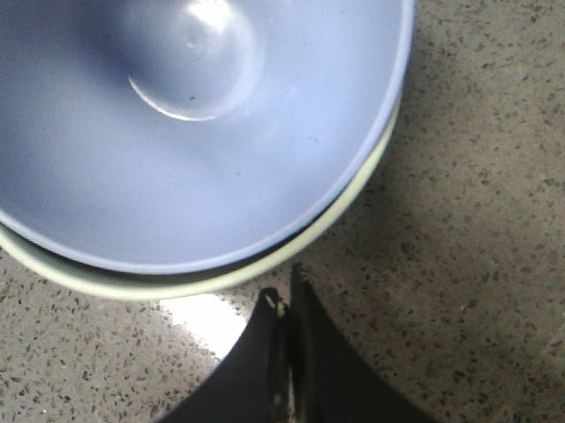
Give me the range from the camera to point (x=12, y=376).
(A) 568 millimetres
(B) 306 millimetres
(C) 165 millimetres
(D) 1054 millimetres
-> C
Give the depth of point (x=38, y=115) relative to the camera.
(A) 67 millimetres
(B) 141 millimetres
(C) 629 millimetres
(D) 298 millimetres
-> B
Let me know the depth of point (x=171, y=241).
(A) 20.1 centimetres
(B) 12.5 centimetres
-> B
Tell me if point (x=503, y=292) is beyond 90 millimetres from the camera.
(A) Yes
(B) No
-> A
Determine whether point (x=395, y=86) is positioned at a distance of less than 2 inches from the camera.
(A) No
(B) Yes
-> A
